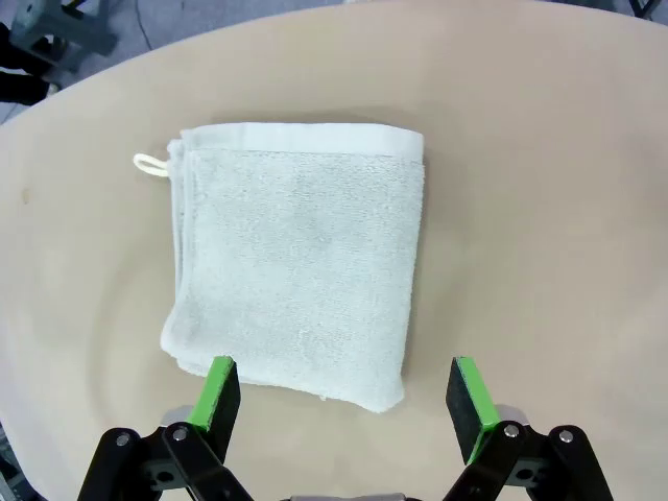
What depth does the camera see the cream-white towel seen at (296, 271) at? A rough figure will do. About 25 centimetres.
Judge whether the spot at (335, 331) lies more than 20 centimetres away from the camera. Yes.
Which lies at the greater depth: the spot at (173, 21) or the spot at (37, 356)? The spot at (173, 21).
Depth of the spot at (68, 380) from the viewer? A rough figure will do. About 35 centimetres.
Who is nearer to the camera, the spot at (216, 19) or the spot at (303, 457)? The spot at (303, 457).
Camera distance of the spot at (76, 75)? A rough figure will do. About 130 centimetres.
